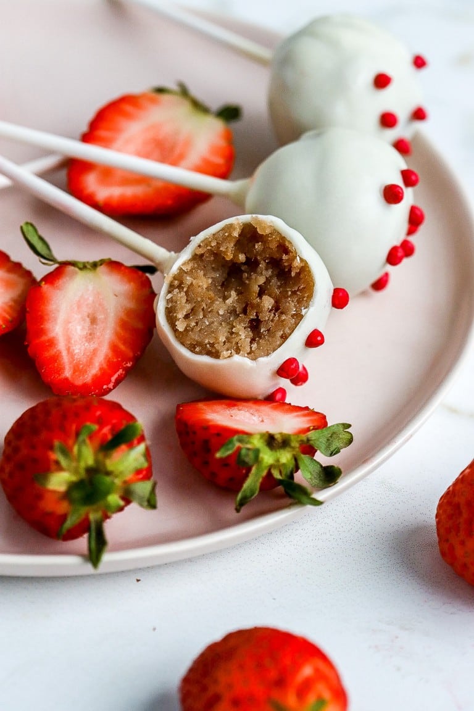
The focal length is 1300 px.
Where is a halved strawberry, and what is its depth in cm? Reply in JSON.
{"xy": [259, 445], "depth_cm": 26.0}
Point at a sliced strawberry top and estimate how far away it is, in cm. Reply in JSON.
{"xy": [152, 141], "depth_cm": 34.1}
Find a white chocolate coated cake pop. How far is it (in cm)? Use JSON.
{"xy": [260, 307], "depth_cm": 28.1}
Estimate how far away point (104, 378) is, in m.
0.286
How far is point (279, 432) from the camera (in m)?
0.266
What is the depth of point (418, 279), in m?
0.326
